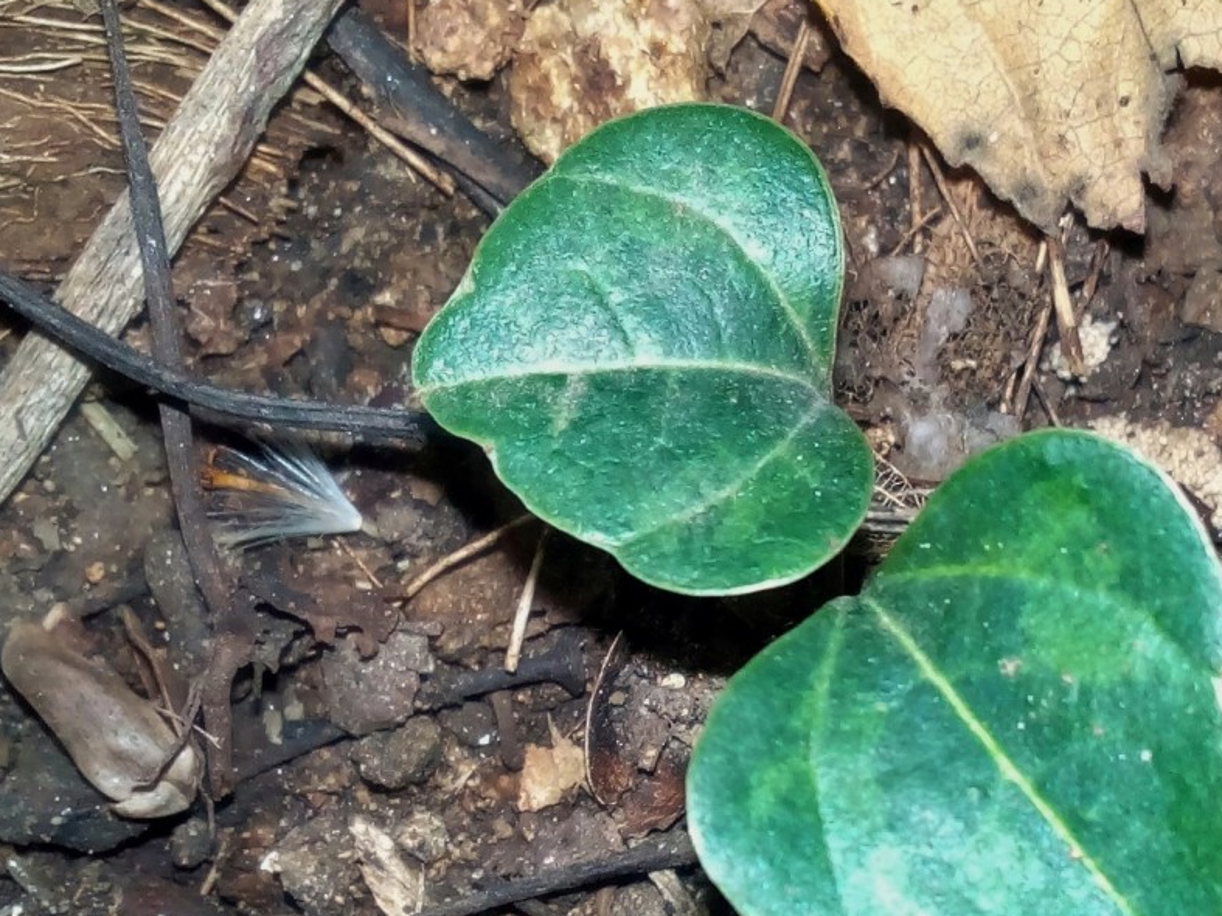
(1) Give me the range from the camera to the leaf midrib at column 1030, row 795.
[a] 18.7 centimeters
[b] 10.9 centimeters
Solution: b
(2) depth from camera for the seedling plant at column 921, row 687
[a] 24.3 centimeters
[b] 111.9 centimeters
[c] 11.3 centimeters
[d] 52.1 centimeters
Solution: c
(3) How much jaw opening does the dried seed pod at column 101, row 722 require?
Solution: 0.7 centimeters.
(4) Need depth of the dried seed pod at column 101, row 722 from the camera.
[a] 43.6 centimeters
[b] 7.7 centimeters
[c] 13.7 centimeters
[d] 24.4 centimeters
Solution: c
